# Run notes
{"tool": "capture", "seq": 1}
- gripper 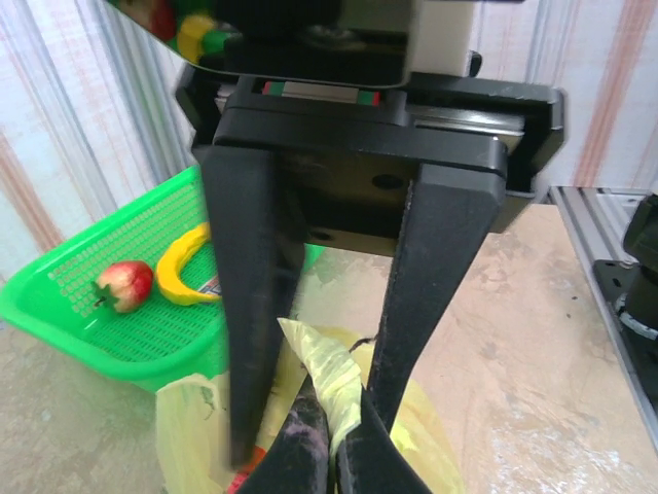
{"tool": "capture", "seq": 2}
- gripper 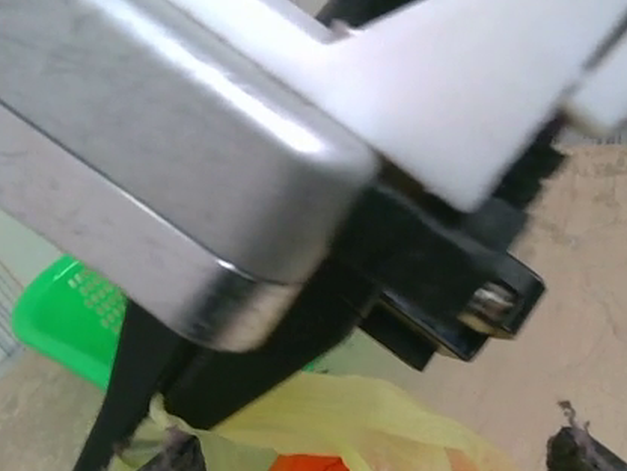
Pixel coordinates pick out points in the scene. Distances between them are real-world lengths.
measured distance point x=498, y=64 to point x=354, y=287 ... 6.2 cm
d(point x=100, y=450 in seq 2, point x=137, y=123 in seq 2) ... 9.7 cm
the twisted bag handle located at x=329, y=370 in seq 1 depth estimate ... 8.0 cm
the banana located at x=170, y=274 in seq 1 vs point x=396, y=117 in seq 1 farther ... the banana located at x=170, y=274 in seq 1
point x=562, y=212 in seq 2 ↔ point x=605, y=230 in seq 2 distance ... 4.8 cm
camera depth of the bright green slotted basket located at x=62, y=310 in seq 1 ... 45.5 cm
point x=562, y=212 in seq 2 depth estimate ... 55.8 cm
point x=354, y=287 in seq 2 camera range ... 10.9 cm
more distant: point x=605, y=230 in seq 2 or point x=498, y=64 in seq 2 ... point x=605, y=230 in seq 2
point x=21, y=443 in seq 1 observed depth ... 37.2 cm
